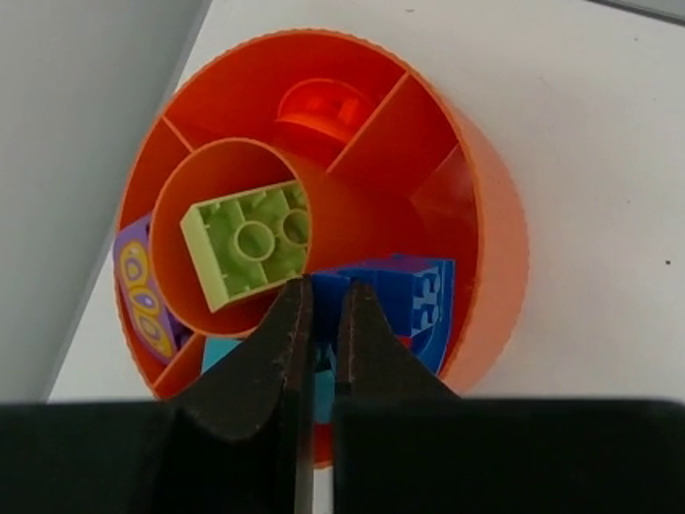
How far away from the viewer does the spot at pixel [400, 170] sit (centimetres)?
23.4 centimetres or so.

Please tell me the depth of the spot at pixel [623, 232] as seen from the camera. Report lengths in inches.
It's roughly 9.7 inches from the lens.

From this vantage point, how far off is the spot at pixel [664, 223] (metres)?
0.239 metres, roughly.

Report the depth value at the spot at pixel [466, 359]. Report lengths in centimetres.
19.7 centimetres.

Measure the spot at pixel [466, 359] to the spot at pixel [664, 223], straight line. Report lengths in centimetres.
My estimate is 10.7 centimetres.

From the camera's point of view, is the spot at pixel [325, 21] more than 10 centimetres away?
Yes

